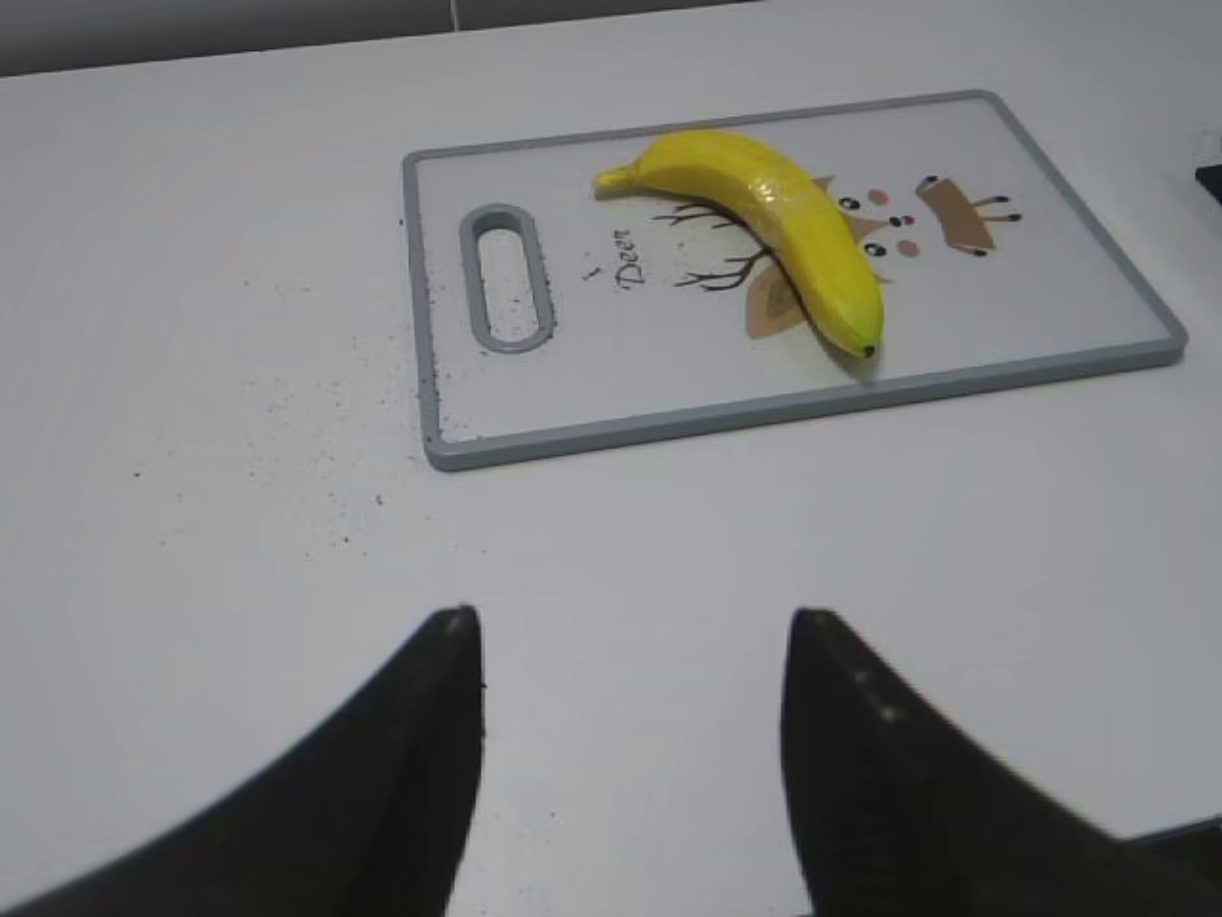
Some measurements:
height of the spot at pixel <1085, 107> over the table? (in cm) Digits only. 0.0
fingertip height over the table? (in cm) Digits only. 21.7
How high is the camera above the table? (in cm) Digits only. 33.1
